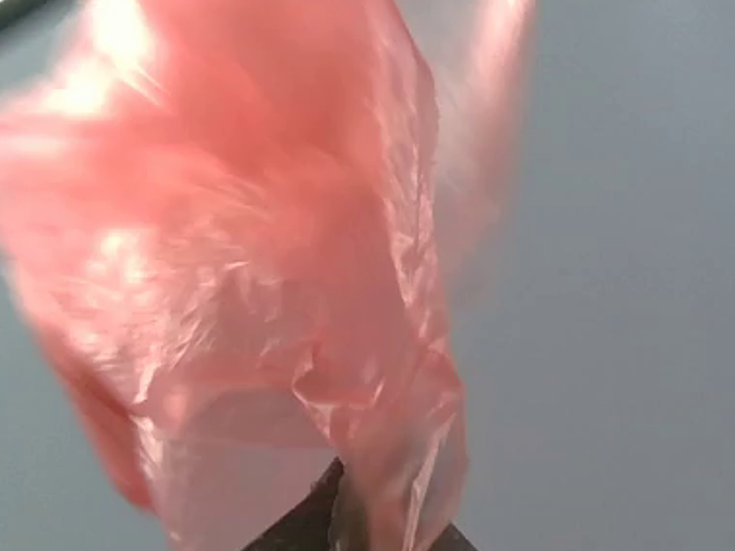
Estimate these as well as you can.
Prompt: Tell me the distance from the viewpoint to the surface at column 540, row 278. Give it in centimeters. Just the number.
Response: 51.0

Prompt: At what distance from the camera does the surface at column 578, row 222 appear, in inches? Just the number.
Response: 20.6

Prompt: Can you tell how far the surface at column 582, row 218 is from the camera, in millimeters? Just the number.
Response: 524

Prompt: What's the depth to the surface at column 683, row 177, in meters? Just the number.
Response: 0.525

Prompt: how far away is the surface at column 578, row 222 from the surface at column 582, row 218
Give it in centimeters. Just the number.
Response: 0.4

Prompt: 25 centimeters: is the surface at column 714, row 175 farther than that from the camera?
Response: yes

